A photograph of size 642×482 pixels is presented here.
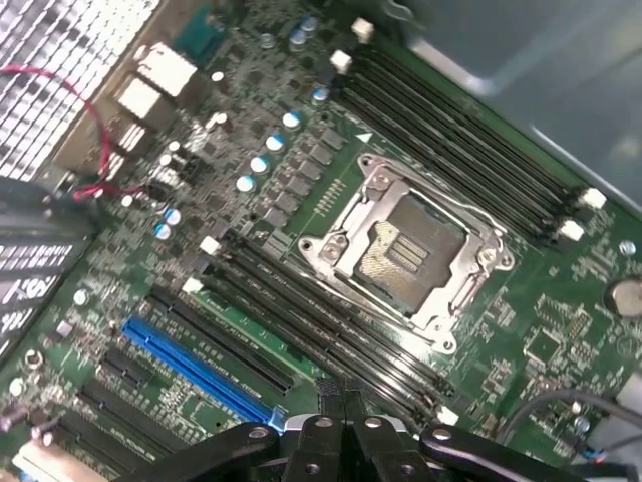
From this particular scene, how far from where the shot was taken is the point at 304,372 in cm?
18.6

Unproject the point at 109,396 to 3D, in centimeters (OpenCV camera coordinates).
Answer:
(-11.3, 8.0, 20.9)

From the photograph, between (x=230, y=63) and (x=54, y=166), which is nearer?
(x=54, y=166)

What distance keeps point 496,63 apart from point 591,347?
16.4 cm

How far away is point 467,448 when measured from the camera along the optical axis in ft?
0.290

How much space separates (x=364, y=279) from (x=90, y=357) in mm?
155

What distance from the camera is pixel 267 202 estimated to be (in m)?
0.215

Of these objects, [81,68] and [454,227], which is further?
[454,227]

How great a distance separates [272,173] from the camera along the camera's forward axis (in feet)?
0.707

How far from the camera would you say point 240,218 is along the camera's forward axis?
21.5 centimetres

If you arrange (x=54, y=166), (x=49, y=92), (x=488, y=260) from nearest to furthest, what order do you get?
(x=49, y=92)
(x=54, y=166)
(x=488, y=260)

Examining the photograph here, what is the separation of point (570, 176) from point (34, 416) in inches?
12.66

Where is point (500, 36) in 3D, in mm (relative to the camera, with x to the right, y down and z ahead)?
(80, -93, 174)

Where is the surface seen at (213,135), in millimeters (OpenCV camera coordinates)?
(-58, -60, 215)

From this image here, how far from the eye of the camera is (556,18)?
0.485ft

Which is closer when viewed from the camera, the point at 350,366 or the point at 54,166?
the point at 54,166

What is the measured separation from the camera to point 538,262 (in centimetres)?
21.9

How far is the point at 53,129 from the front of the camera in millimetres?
168

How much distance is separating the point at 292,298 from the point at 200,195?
0.075 metres

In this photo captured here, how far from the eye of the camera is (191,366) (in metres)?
0.204

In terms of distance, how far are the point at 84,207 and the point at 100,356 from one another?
0.268 ft

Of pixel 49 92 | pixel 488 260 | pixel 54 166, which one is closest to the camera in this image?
pixel 49 92

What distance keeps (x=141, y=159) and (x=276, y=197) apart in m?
0.076
